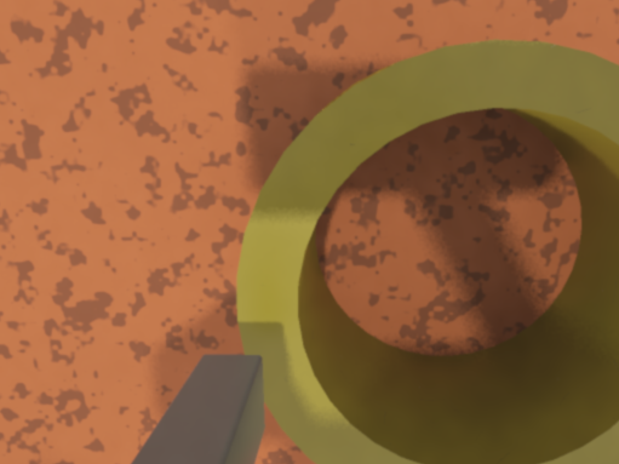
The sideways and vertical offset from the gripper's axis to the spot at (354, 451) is 33 mm left and 25 mm down.
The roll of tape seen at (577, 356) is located 51 mm from the end effector's fingertips.
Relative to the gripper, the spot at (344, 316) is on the left.
